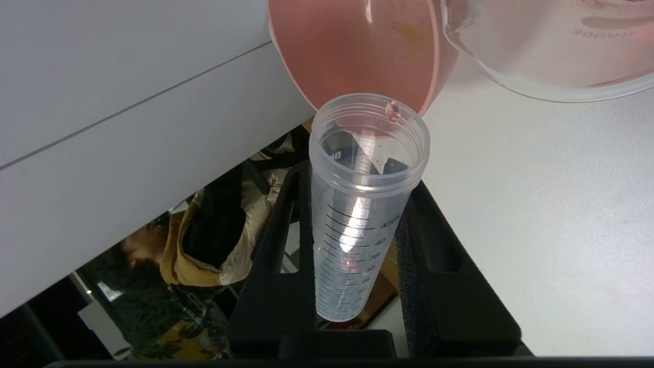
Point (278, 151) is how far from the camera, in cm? Point (278, 151) sits about 103.5 cm away.
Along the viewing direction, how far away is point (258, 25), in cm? The depth is 39.0 cm.
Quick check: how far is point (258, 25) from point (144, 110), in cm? Around 16.4 cm, point to point.
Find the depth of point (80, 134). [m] The camera is 0.329 m from point (80, 134).
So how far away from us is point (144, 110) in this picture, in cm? Looks like 36.9 cm.
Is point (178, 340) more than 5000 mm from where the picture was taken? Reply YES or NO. NO
